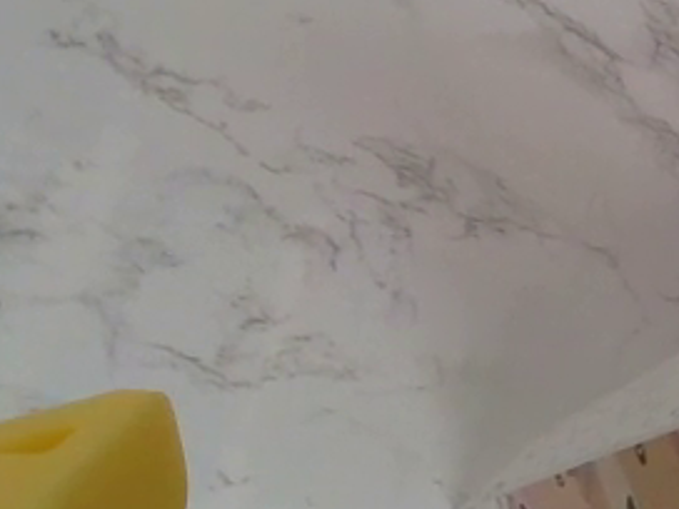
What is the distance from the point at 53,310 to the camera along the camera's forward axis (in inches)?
15.76

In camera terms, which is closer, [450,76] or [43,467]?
[43,467]

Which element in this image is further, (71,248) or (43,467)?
(71,248)

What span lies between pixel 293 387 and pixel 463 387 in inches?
2.76

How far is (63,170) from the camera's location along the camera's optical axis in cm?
41.9

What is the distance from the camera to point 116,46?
440 mm

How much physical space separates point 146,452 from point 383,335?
32.5cm

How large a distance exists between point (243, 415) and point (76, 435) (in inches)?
12.36

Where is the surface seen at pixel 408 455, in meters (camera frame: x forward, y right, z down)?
(0.401, 0.029, 0.080)

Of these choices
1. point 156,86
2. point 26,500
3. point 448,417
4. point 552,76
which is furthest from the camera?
point 552,76

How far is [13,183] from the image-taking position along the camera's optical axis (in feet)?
1.359

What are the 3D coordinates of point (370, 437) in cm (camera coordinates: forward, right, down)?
(40.1, 1.4, 7.2)

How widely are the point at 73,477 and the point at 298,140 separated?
1.196 feet

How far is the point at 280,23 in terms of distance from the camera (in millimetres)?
457

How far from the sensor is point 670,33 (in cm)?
49.2

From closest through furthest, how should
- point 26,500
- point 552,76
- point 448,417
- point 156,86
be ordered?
point 26,500 → point 448,417 → point 156,86 → point 552,76

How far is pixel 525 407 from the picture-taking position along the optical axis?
41.5cm

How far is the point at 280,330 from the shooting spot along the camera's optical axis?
0.410 metres

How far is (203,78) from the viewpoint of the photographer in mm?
442

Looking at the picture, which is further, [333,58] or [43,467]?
[333,58]

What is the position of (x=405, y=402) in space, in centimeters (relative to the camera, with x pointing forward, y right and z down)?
(40.8, 2.8, 6.0)

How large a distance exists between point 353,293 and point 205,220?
0.068 metres

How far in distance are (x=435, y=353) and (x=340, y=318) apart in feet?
0.139
